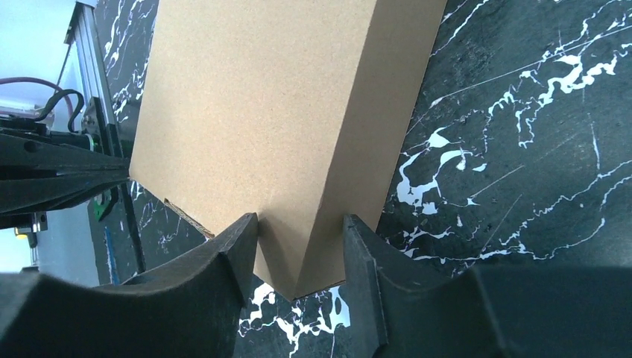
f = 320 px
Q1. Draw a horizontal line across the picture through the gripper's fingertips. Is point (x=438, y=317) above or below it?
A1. below

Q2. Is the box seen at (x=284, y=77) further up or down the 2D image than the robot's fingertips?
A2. up

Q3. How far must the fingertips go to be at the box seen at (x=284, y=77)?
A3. 67 millimeters

